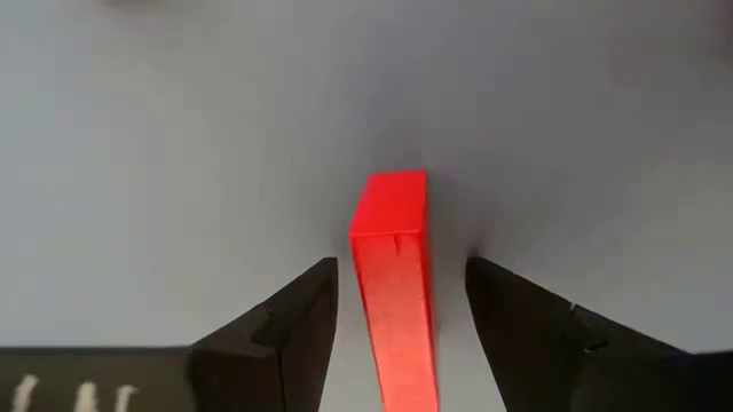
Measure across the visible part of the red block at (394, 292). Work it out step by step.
Physical size ≈ 1.6 cm
Opposite edges: (360, 294), (430, 291)
Size in the image = √((430 - 360)² + (294 - 291)²) = 70 px
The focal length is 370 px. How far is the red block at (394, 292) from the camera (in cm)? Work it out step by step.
Distance = focal length × physical size / size in the image = 370 × 1.6 / 70 = 8.5 cm
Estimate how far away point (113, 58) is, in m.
0.097
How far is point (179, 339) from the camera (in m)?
0.149
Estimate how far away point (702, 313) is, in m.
0.105
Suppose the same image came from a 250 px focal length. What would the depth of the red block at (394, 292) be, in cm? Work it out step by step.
Distance = focal length × physical size / size in the image = 250 × 1.6 / 70 = 5.7 cm
